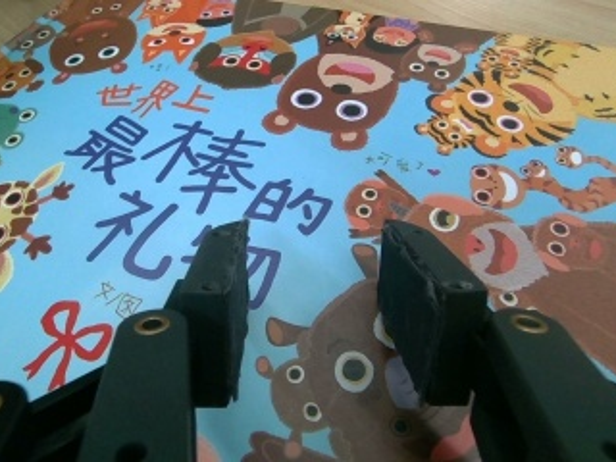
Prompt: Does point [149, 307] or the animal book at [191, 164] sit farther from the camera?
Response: The animal book at [191, 164]

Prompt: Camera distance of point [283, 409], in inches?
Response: ~3.8 in

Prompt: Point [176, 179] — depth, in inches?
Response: ~5.5 in

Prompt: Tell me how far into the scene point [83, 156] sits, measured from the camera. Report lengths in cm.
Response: ~14.7 cm

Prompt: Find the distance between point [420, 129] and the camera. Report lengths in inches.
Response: ~5.8 in

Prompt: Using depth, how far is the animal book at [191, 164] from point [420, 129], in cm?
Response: ~8.0 cm

